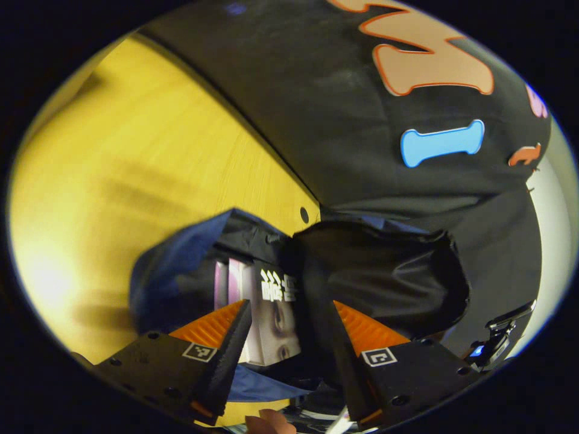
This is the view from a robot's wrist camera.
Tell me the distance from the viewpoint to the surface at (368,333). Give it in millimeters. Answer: It's about 89mm away.
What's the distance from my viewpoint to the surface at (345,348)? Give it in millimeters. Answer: Roughly 76mm.
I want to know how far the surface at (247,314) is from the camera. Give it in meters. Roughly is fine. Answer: Around 0.13m.
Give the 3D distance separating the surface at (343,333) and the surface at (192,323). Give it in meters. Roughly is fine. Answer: Approximately 0.09m.
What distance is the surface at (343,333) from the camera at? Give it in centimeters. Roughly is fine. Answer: 9cm, roughly.
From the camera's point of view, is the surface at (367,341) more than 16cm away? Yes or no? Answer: No
